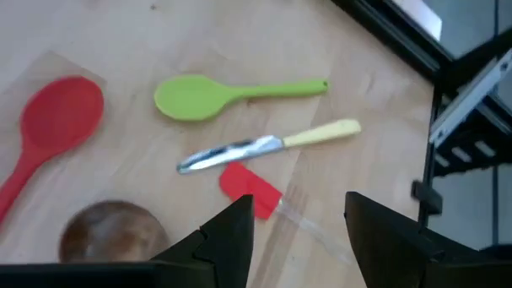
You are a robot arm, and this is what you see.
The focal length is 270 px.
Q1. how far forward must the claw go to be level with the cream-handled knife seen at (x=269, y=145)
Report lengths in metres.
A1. 0.165 metres ahead.

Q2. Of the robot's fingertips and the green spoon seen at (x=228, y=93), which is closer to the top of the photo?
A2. The green spoon seen at (x=228, y=93) is nearer the top of the photo than the robot's fingertips.

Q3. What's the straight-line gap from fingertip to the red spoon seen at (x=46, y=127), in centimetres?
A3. The red spoon seen at (x=46, y=127) is 19.1 centimetres away.

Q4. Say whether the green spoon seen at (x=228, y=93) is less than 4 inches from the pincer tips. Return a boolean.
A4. False

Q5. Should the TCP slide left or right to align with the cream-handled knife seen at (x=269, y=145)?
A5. That's left.

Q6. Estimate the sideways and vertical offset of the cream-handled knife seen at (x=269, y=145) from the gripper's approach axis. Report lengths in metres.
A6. The alignment correction needed for the cream-handled knife seen at (x=269, y=145) in gripper coordinates is 0.013 metres left and 0.030 metres down.

